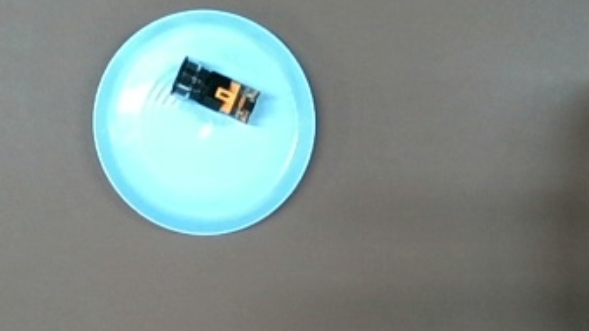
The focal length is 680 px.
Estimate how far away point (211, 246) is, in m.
0.597
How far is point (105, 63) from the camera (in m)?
0.572
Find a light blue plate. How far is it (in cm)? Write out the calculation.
Location: (203, 171)
Edge pixels: (203, 11), (203, 234)
Apparent size = 234 - 11 = 223 px
True size: about 18.5 cm
Depth = focal length * true size / apparent size = 680 * 18.5 / 223 = 56.4 cm
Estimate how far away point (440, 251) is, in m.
0.601
